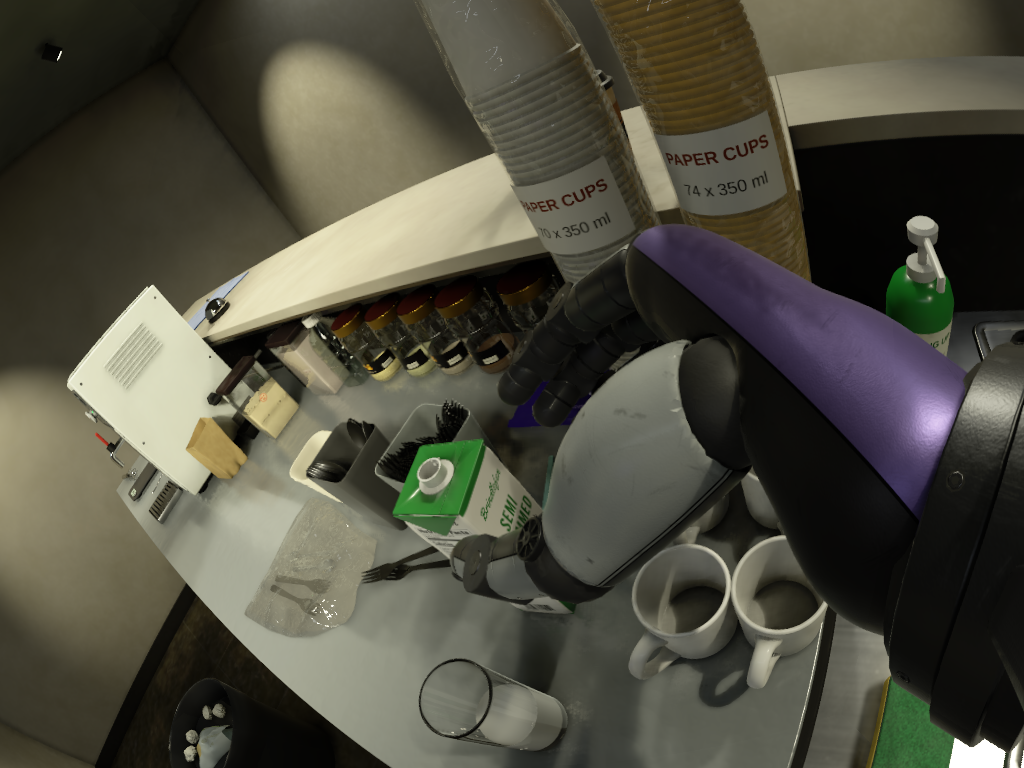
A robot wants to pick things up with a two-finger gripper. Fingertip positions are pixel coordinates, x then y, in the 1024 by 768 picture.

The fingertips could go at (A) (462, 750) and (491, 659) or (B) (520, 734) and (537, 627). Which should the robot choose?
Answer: A

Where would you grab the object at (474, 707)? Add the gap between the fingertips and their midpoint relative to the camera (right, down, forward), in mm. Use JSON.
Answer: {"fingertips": [[457, 752], [492, 656]], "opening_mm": 85, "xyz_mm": [-28, 248, 320]}

